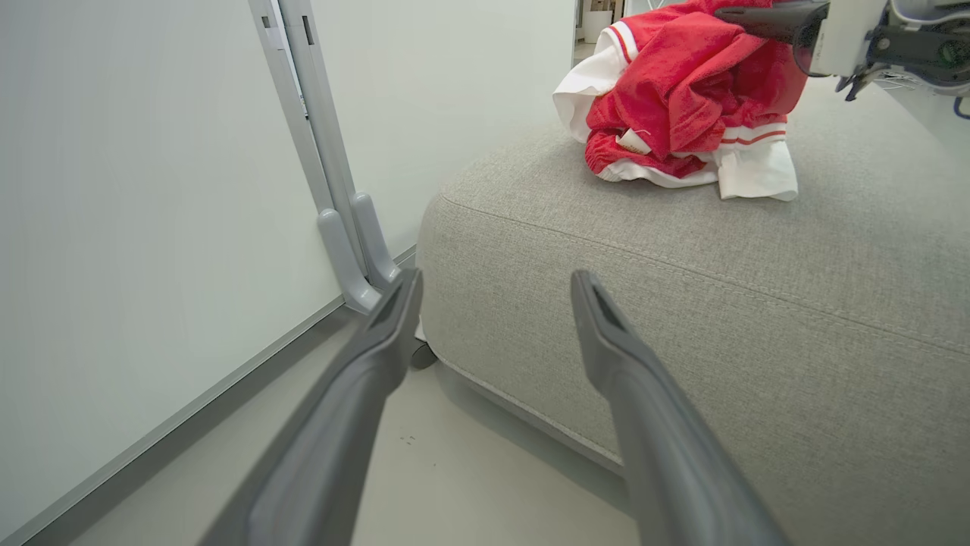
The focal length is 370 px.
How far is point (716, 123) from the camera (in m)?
0.283
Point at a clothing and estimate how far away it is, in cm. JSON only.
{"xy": [682, 99], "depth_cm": 25.9}
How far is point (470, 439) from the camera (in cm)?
50.6
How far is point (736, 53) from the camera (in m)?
0.248
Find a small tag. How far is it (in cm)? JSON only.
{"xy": [629, 140], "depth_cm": 29.9}
